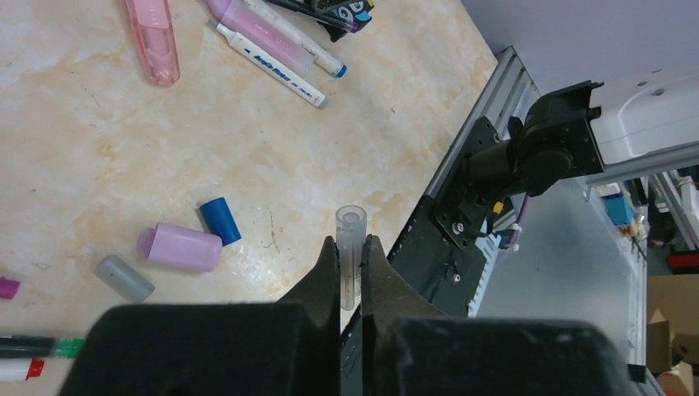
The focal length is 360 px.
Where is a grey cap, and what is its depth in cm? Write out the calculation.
Location: (124, 278)
Endpoints: (101, 261), (146, 298)
Apparent size = √((146 − 101)² + (298 − 261)²) = 58 px
Real size ≈ 3.1 cm
Depth = focal length × real size / apparent size = 360 × 3.1 / 58 = 19.2 cm
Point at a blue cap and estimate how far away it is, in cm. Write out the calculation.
Location: (220, 219)
Endpoints: (210, 201), (229, 243)
Apparent size = √((229 − 210)² + (243 − 201)²) = 46 px
Real size ≈ 3.0 cm
Depth = focal length × real size / apparent size = 360 × 3.0 / 46 = 23.5 cm
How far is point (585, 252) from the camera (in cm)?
60.3
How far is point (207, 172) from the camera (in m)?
0.247
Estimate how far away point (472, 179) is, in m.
0.409
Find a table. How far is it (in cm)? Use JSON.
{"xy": [273, 157], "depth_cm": 28.2}
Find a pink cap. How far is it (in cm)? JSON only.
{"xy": [181, 246], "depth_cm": 21.0}
